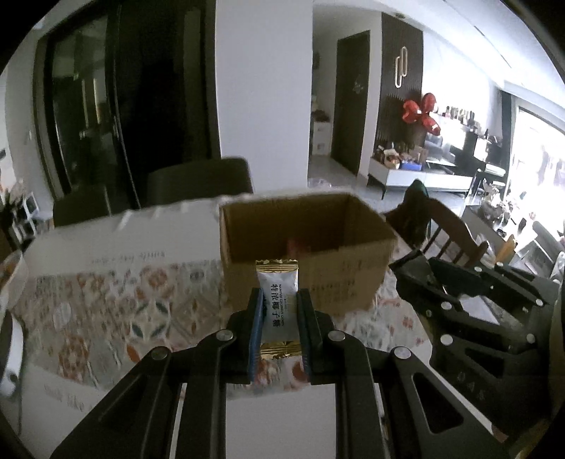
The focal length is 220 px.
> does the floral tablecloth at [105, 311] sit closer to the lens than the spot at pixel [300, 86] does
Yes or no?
yes
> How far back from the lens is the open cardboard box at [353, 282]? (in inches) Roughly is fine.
It's 11 inches away.
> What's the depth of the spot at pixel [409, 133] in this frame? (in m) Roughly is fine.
Close to 2.10 meters.
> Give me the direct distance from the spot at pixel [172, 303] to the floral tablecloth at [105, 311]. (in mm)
About 165 millimeters.
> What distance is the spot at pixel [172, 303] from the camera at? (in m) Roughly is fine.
Roughly 0.36 meters.
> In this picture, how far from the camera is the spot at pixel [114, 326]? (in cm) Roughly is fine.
30 centimeters or so.
